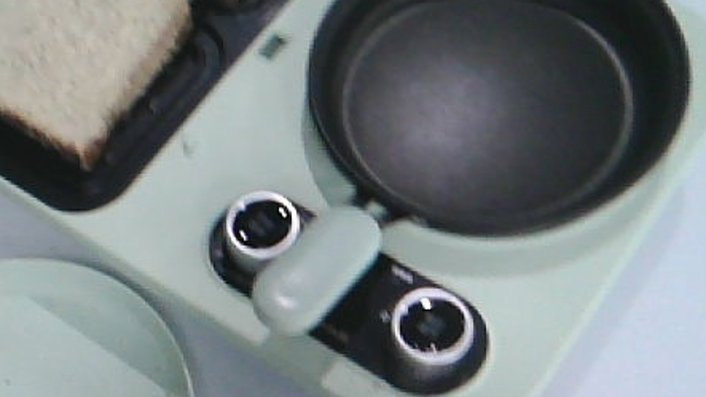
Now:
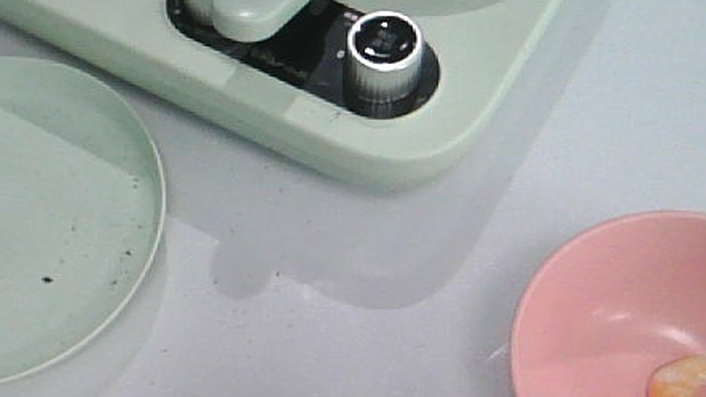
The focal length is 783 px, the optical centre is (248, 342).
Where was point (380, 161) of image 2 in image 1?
out of view
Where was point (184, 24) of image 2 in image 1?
[226, 269]
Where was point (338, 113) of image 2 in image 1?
[378, 386]
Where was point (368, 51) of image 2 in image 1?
[413, 338]
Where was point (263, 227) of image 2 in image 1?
out of view
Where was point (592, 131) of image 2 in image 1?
[642, 375]
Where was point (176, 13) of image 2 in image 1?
[218, 256]
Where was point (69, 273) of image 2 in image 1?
out of view
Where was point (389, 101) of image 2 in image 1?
[431, 381]
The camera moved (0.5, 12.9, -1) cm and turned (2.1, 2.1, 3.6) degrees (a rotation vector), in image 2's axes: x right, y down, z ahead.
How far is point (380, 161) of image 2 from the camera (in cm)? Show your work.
Same point in image 1: out of view, so can't triangulate
Estimated depth ≈ 34.2 cm
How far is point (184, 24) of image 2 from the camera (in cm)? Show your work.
Same point in image 1: (226, 269)
Lens distortion: small
Without the rotation = (226, 269) rotated by (-2.1, -2.1, -3.6) degrees = (194, 300)
Shift in y = 300 − 24 = 276 px
Pixels from centre = 300 − 342 = -42 px
Depth = (focal length × move down − pixels from centre × move ahead) / shift = (783 × 12.9 − (-42) × (-1)) / 276 = (10100.7 − 42) / 276 = 10058.7 / 276 = 36.4 cm
